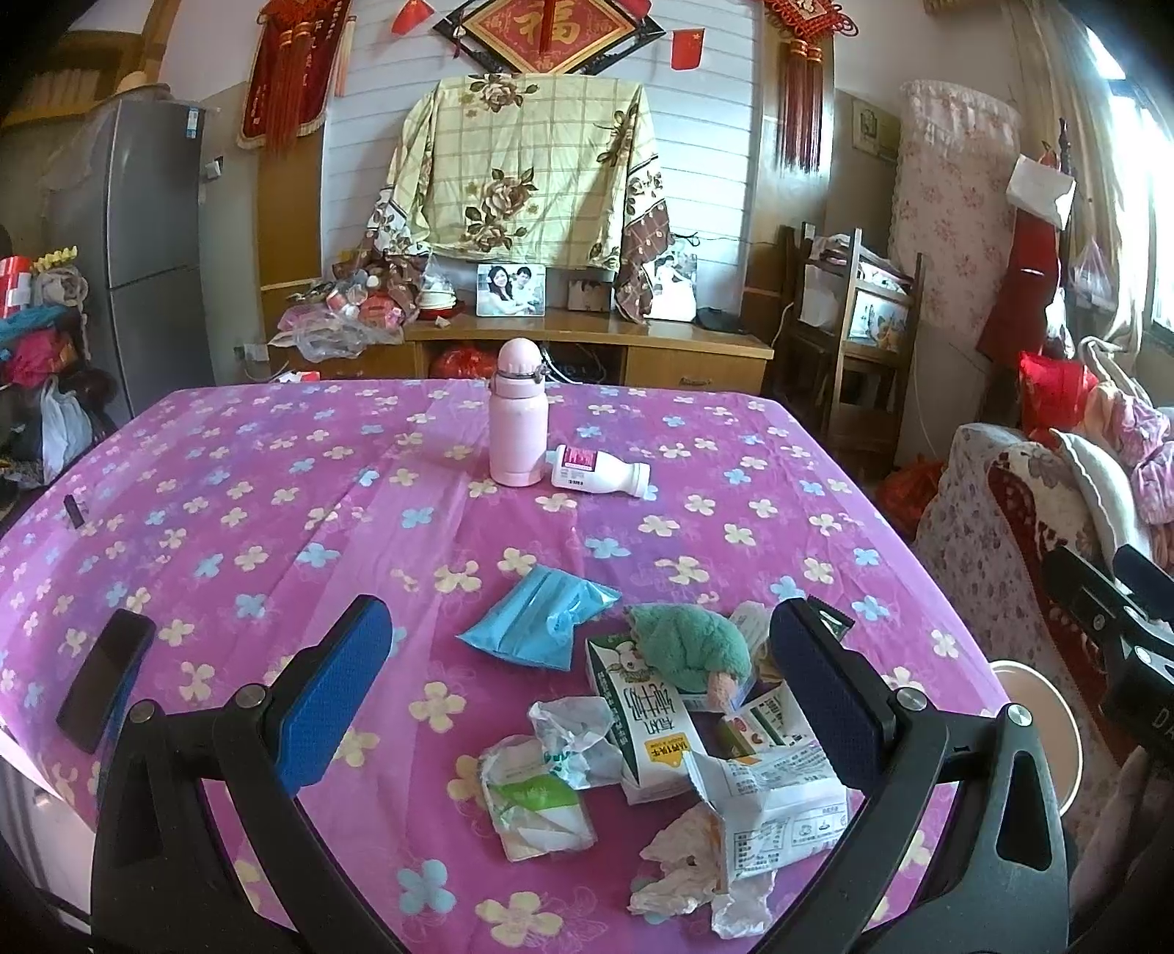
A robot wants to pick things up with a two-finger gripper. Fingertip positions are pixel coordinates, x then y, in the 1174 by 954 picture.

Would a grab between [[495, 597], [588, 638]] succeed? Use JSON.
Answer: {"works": true}

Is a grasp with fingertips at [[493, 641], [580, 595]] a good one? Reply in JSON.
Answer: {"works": false, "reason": "too_narrow"}

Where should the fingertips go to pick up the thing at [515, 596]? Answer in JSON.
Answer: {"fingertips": [[486, 605], [585, 637]]}

